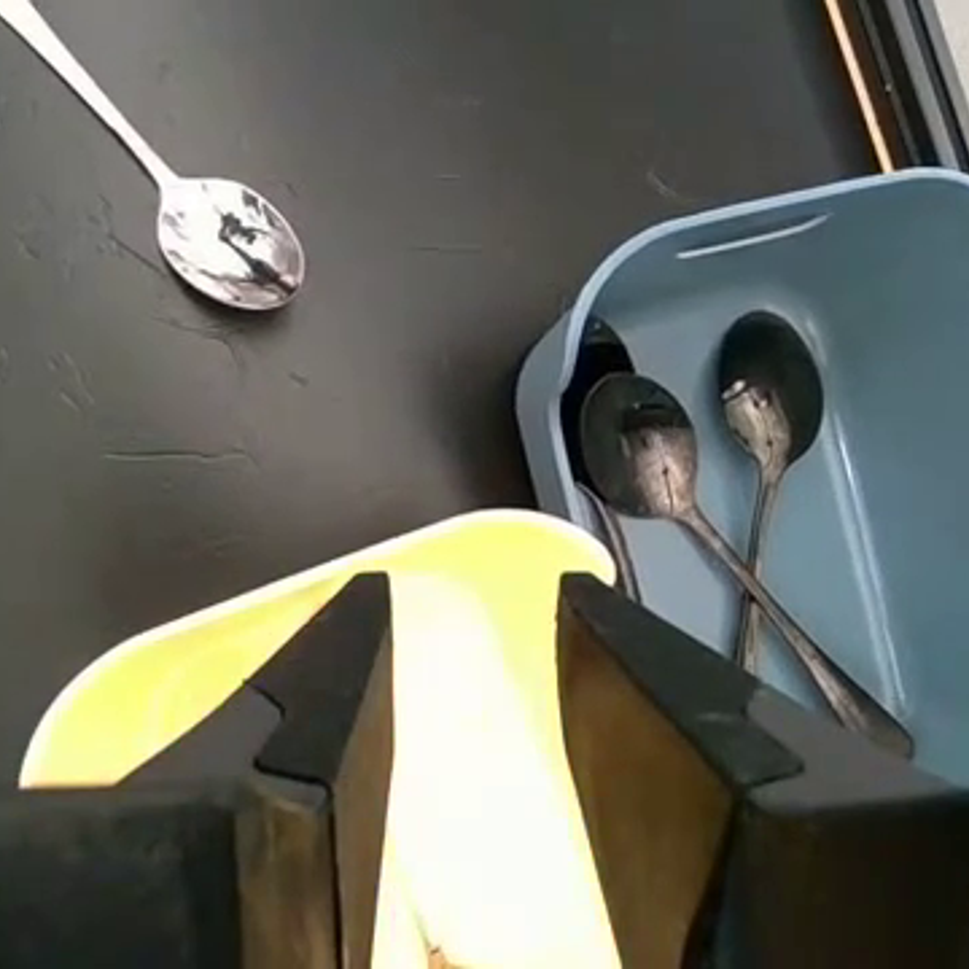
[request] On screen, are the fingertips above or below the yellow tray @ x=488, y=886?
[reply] above
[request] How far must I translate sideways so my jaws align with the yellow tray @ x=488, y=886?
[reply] 1.9 centimeters to the right
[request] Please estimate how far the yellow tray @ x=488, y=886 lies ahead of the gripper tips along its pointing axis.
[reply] 11.6 centimeters
